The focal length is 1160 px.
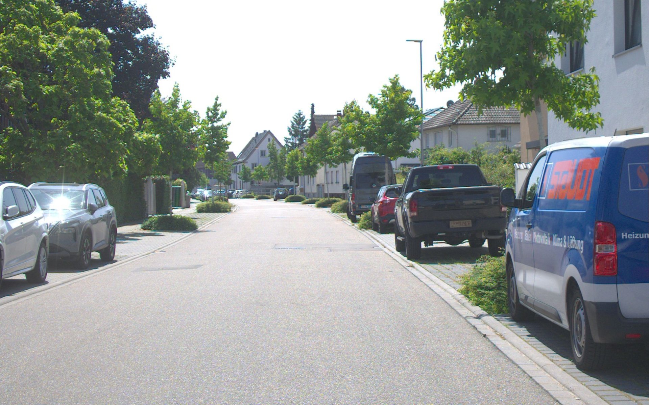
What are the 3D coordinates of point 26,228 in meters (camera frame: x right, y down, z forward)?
(-4.49, 0.45, 17.60)

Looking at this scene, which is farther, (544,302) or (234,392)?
(544,302)

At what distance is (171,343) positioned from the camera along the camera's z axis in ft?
37.0

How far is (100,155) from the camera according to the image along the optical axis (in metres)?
36.0

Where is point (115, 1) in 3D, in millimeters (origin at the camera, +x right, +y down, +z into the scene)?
(-9895, -9369, 55471)

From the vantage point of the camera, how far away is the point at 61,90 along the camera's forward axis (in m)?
35.2

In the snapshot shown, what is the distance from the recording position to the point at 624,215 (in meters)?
8.61

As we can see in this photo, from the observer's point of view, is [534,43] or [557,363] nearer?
[557,363]

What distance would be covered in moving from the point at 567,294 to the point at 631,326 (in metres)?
1.42

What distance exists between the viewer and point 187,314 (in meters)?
13.6

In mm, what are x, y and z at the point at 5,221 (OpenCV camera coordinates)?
(-4627, 344, 16937)

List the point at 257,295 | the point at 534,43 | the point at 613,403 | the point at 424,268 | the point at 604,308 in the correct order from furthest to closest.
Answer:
the point at 424,268
the point at 257,295
the point at 534,43
the point at 604,308
the point at 613,403

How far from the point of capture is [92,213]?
22.9 meters

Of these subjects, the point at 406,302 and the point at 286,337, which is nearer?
the point at 286,337

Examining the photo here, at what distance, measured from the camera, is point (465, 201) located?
75.0 ft

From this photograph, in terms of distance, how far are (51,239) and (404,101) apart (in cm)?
2527

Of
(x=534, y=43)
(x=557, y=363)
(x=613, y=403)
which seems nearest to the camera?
(x=613, y=403)

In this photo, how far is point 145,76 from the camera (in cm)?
5386

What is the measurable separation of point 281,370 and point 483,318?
449 centimetres

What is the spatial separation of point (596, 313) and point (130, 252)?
71.9ft

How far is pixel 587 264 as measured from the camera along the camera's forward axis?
356 inches

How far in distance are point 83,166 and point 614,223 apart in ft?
90.8

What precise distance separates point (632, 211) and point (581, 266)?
2.53ft
